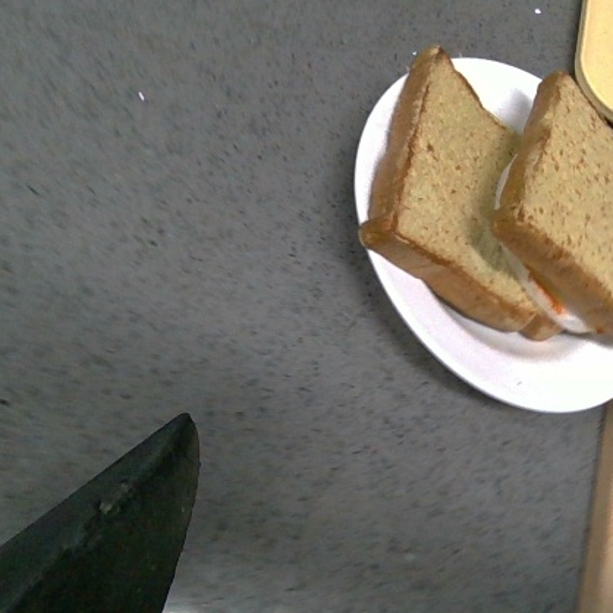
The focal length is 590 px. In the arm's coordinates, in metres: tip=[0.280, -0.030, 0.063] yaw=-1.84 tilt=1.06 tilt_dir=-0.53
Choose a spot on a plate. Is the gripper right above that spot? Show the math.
Plate: pixel (563, 374)
Where the gripper would land: (234, 543)
Offset right in the picture ≈ 0.152 m
Offset up in the picture ≈ 0.091 m
Picture right, in the arm's axes = (cos(yaw), sin(yaw)) = (cos(-1.84), sin(-1.84)) = (-0.266, -0.964)
Picture up, in the arm's axes = (-sin(yaw), cos(yaw)) = (0.964, -0.266)
Move = offset right · picture right + offset up · picture up = 0.152 · (-0.266, -0.964) + 0.091 · (0.964, -0.266) = (0.047, -0.171) m
Target = tip + move = (0.280, -0.030) + (0.047, -0.171) = (0.327, -0.201) m
Length of the move = √(0.047² + (-0.171)²) = 0.177 m
Lined up (within 0.02 m)? 0.177 ≥ 0.02, so no
